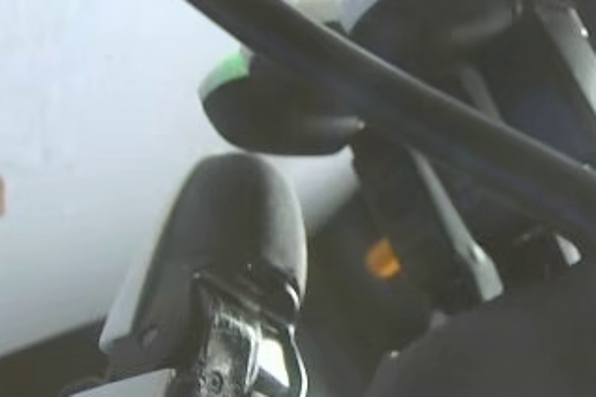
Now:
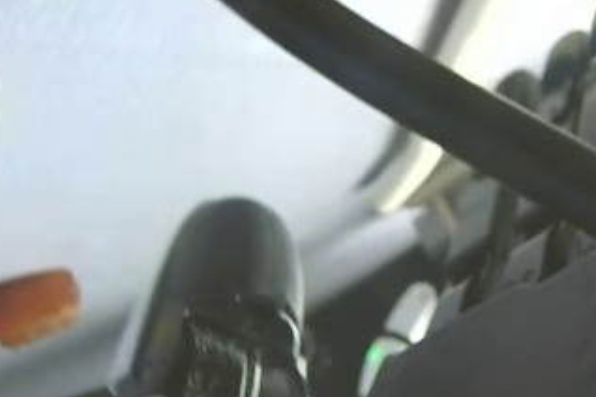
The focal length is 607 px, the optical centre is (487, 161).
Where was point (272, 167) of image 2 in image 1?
[159, 27]
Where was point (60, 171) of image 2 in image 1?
out of view
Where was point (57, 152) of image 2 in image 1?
out of view
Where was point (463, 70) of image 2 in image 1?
out of view
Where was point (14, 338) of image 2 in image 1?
out of view
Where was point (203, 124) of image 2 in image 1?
out of view
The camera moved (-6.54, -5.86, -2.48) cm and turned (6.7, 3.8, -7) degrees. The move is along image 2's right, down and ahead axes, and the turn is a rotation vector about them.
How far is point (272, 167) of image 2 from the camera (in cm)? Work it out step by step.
Match in image 1: (159, 27)
Lens distortion: small
With the camera's turn undone = (159, 27) rotated by (-6.7, -3.8, 7) degrees = (128, 54)
Parallax in x = 128 - 272 = -144 px
Pixels from centre = 128 - 487 = -359 px
Depth = (focal length × move right - pixels from centre × move ahead) / parallax = (607 × (-6.54) - (-359) × (-2.48)) / (-144) = (-3969.78 - 890.32) / (-144) = -4860.1 / (-144) = 33.8 cm
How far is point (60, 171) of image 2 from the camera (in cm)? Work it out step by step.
Match in image 1: out of view, so can't triangulate
Estimated depth ≈ 24.1 cm
